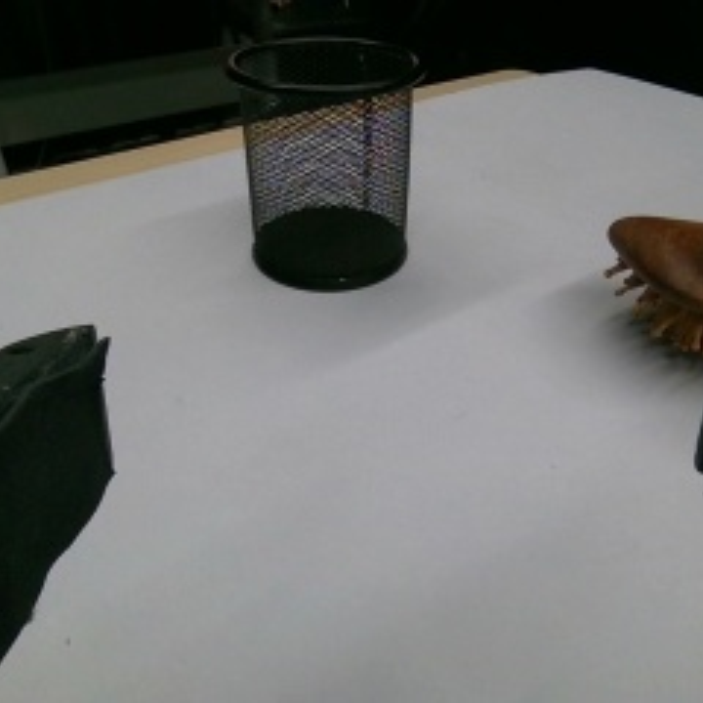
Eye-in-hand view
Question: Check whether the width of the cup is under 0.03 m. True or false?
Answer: False.

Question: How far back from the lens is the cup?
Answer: 0.306 m.

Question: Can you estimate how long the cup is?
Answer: 0.124 m.

